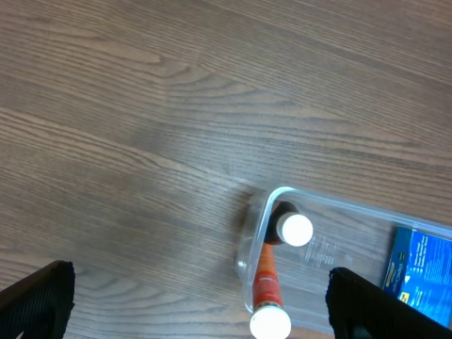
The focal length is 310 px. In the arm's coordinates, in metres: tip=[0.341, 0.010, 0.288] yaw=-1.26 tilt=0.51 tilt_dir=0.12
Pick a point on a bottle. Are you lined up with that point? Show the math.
Bottle: at (289, 230)
Going straight down, the gripper lands at: (174, 206)
Gap right in the image: about 0.104 m
Gap up in the image: about -0.012 m
Image right, in the arm's axes = (cos(yaw), sin(yaw)) = (cos(-1.26), sin(-1.26)) = (0.306, -0.952)
Image up, in the arm's axes = (-sin(yaw), cos(yaw)) = (0.952, 0.306)
Move = gap right * image right + gap up * image up = 0.104 * (0.306, -0.952) + (-0.012) * (0.952, 0.306) = (0.020, -0.103) m
Target = tip + move = (0.341, 0.010) + (0.020, -0.103) = (0.361, -0.093) m
Distance to move = sqrt(0.020^2 + (-0.103)^2) = 0.105 m
Lined up (within 0.02 m)? 0.105 >= 0.02, so no
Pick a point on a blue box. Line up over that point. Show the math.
Blue box: at (421, 282)
Going straight down, the gripper lands at: (174, 206)
Gap right in the image: about 0.305 m
Gap up in the image: about -0.091 m
Image right, in the arm's axes = (cos(yaw), sin(yaw)) = (cos(-1.26), sin(-1.26)) = (0.306, -0.952)
Image up, in the arm's axes = (-sin(yaw), cos(yaw)) = (0.952, 0.306)
Move = gap right * image right + gap up * image up = 0.305 * (0.306, -0.952) + (-0.091) * (0.952, 0.306) = (0.007, -0.318) m
Target = tip + move = (0.341, 0.010) + (0.007, -0.318) = (0.348, -0.308) m
Distance to move = sqrt(0.007^2 + (-0.318)^2) = 0.318 m
Already lined up (within 0.02 m)? 0.318 >= 0.02, so no
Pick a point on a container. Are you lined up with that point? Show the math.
Container: at (350, 244)
Going straight down, the gripper lands at: (174, 206)
Gap right in the image: about 0.237 m
Gap up in the image: about -0.051 m
Image right, in the arm's axes = (cos(yaw), sin(yaw)) = (cos(-1.26), sin(-1.26)) = (0.306, -0.952)
Image up, in the arm's axes = (-sin(yaw), cos(yaw)) = (0.952, 0.306)
Move = gap right * image right + gap up * image up = 0.237 * (0.306, -0.952) + (-0.051) * (0.952, 0.306) = (0.024, -0.241) m
Target = tip + move = (0.341, 0.010) + (0.024, -0.241) = (0.365, -0.231) m
Distance to move = sqrt(0.024^2 + (-0.241)^2) = 0.242 m
Lined up (within 0.02 m)? 0.242 >= 0.02, so no
